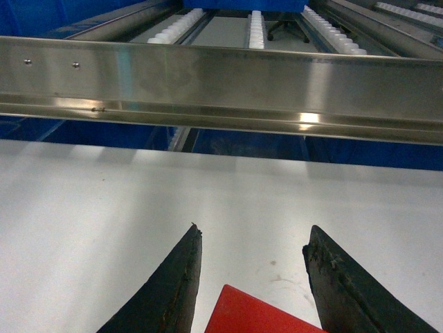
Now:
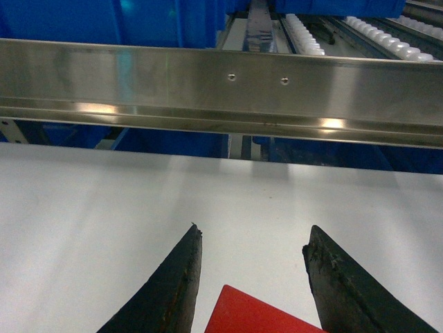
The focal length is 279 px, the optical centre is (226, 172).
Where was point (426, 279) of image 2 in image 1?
[221, 259]
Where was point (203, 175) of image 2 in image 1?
[54, 160]
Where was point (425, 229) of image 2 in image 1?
[246, 212]
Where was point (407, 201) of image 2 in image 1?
[243, 186]
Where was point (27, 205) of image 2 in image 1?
out of view
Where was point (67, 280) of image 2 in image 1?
out of view
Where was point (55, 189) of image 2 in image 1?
out of view
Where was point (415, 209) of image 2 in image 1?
[247, 194]
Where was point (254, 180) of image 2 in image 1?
[100, 165]
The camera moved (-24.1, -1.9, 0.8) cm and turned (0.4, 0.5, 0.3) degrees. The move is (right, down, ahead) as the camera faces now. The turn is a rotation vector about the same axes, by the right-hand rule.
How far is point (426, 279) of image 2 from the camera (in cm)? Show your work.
Same point in image 1: (221, 259)
Lens distortion: small
With the camera's turn undone = (221, 259) rotated by (-0.4, -0.5, -0.3) degrees = (219, 261)
Parallax in x = 219 - 426 = -207 px
Pixels from centre = 219 - 226 = -7 px
Depth = (focal length * move right - pixels from centre * move ahead) / parallax = (279 * (-24.1) - (-7) * 0.8) / (-207) = (-6723.9 - (-5.6)) / (-207) = -6718.3 / (-207) = 32.5 cm
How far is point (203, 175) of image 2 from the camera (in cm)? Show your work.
Same point in image 1: (54, 160)
Lens distortion: small
With the camera's turn undone = (54, 160) rotated by (-0.4, -0.5, -0.3) degrees = (51, 163)
Parallax in x = 51 - 203 = -152 px
Pixels from centre = 51 - 226 = -175 px
Depth = (focal length * move right - pixels from centre * move ahead) / parallax = (279 * (-24.1) - (-175) * 0.8) / (-152) = (-6723.9 - (-140)) / (-152) = -6583.9 / (-152) = 43.3 cm
